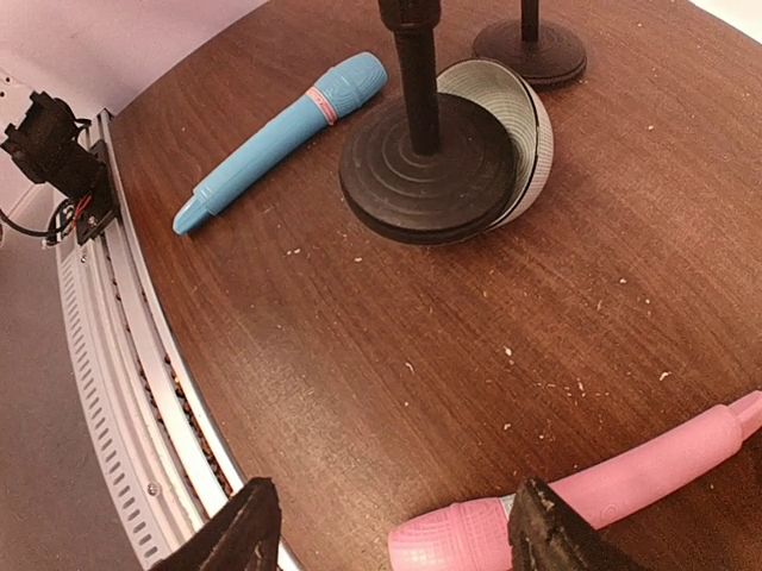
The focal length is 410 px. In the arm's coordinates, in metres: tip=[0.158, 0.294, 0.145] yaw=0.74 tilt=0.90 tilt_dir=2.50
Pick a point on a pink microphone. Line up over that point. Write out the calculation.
Pink microphone: pixel (461, 535)
Spot straight below the gripper: (448, 480)
Offset right in the image ≈ 0.010 m
Offset up in the image ≈ -0.026 m
Image right, in the arm's axes = (cos(yaw), sin(yaw)) = (cos(0.74), sin(0.74)) = (0.738, 0.674)
Image up, in the arm's axes = (-sin(yaw), cos(yaw)) = (-0.674, 0.738)
Move = offset right × image right + offset up × image up = 0.010 × (0.738, 0.674) + (-0.026) × (-0.674, 0.738) = (0.025, -0.012) m
New position = tip + move = (0.158, 0.294) + (0.025, -0.012) = (0.183, 0.282) m
Distance to move = √(0.025² + (-0.012)²) = 0.028 m
Lined up before the move (within 0.02 m)? 0.028 ≥ 0.02, so no
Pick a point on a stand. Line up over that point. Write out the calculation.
Stand: pixel (543, 52)
Spot straight below the gripper: (448, 480)
Offset right in the image ≈ 0.121 m
Offset up in the image ≈ 0.330 m
Image right, in the arm's axes = (cos(yaw), sin(yaw)) = (cos(0.74), sin(0.74)) = (0.738, 0.674)
Image up, in the arm's axes = (-sin(yaw), cos(yaw)) = (-0.674, 0.738)
Move = offset right × image right + offset up × image up = 0.121 × (0.738, 0.674) + 0.330 × (-0.674, 0.738) = (-0.133, 0.325) m
New position = tip + move = (0.158, 0.294) + (-0.133, 0.325) = (0.025, 0.619) m
Distance to move = √((-0.133)² + 0.325²) = 0.351 m
Lined up before the move (within 0.02 m)? 0.351 ≥ 0.02, so no
